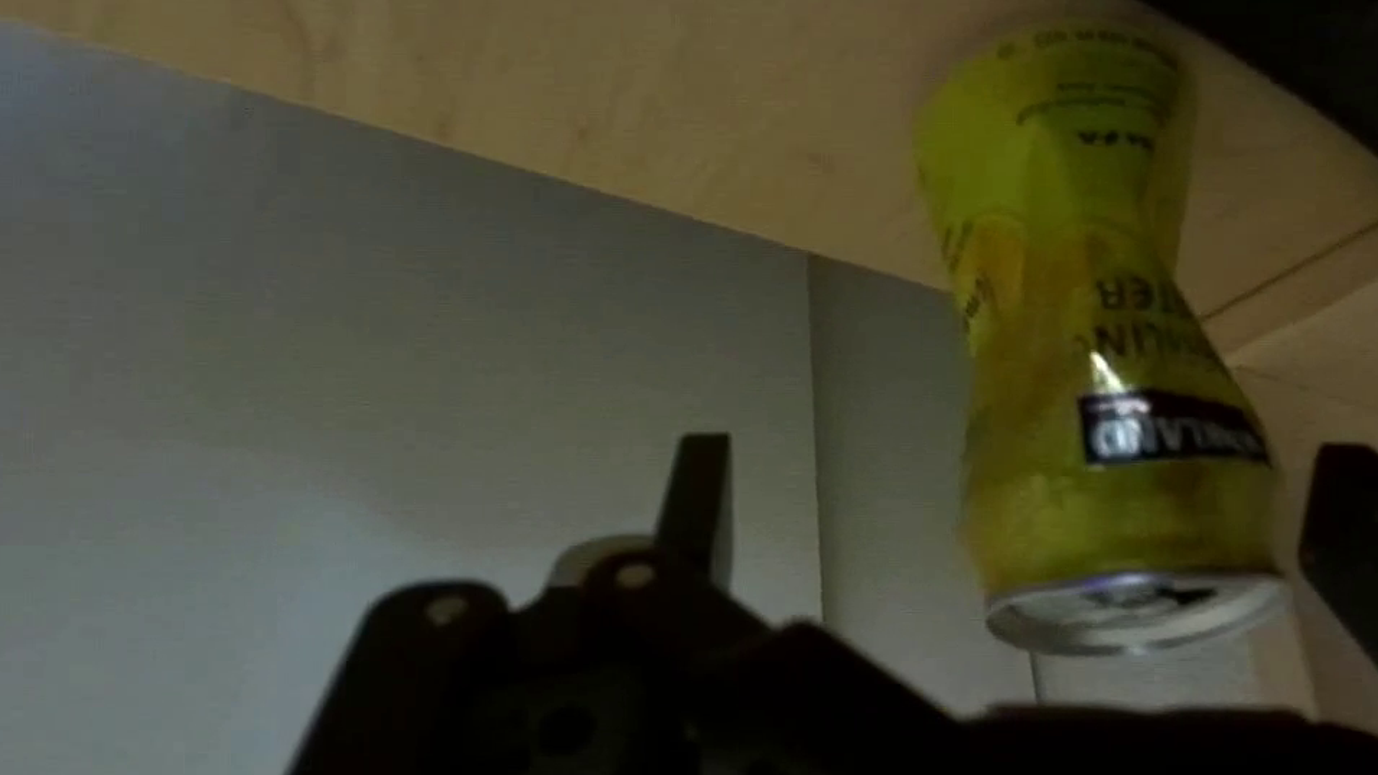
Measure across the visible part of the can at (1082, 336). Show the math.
Actual size ≈ 12.3 cm
Edge pixels: (1016, 37), (1152, 648)
Size in pixels = sqrt((1152 - 1016)^2 + (648 - 37)^2) = 626 px
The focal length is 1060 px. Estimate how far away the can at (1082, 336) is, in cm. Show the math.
Depth = focal length * actual size / size in pixels = 1060 * 12.3 / 626 = 20.8 cm
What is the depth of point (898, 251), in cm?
30.7
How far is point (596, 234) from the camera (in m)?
0.605
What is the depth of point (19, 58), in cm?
49.9
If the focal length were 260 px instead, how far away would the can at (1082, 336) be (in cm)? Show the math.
Depth = focal length * actual size / size in pixels = 260 * 12.3 / 626 = 5.1 cm
